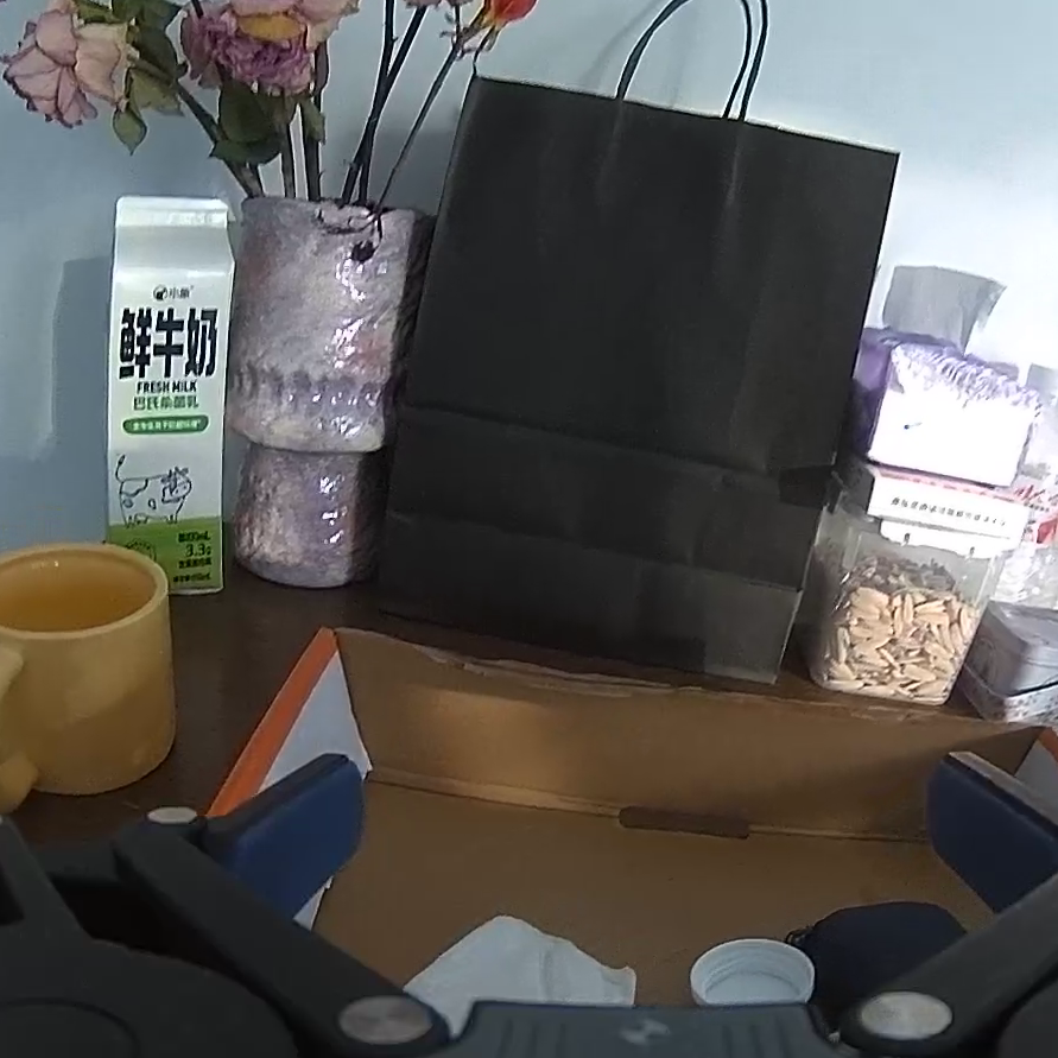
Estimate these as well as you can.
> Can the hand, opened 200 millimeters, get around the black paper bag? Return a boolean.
False
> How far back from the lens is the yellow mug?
282 millimeters
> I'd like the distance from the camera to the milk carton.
445 millimeters
